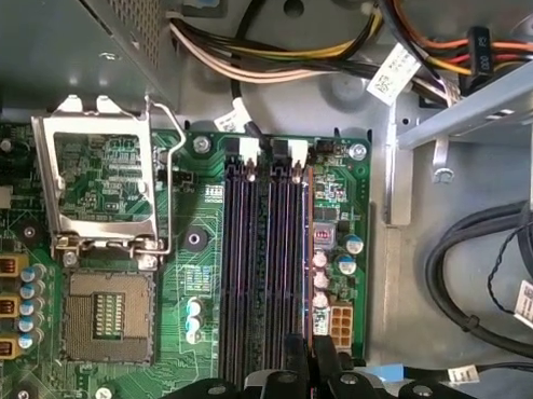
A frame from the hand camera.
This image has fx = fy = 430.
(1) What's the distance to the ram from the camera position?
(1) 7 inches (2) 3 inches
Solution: 1
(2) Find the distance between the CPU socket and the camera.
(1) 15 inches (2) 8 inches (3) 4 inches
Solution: 2
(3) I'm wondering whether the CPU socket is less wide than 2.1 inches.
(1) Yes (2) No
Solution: 1
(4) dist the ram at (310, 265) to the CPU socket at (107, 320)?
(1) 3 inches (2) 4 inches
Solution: 2
